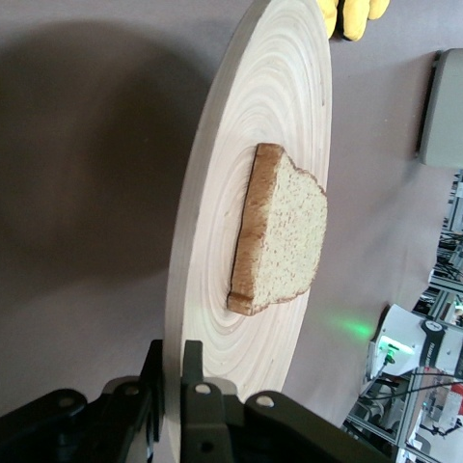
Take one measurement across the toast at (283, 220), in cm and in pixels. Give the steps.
Actual size ≈ 10.1 cm
Edge pixels: (268, 306), (294, 164)
Size in pixels = √((294 − 268)² + (306 − 164)²) = 144 px
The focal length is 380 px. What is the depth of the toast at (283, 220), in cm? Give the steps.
Distance = focal length × actual size ÷ size in pixels = 380 × 10.1 ÷ 144 = 26.7 cm
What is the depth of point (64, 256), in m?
0.240
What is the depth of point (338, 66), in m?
0.469
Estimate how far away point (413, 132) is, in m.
0.815
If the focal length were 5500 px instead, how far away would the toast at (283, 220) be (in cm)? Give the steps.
Distance = focal length × actual size ÷ size in pixels = 5500 × 10.1 ÷ 144 = 385.8 cm
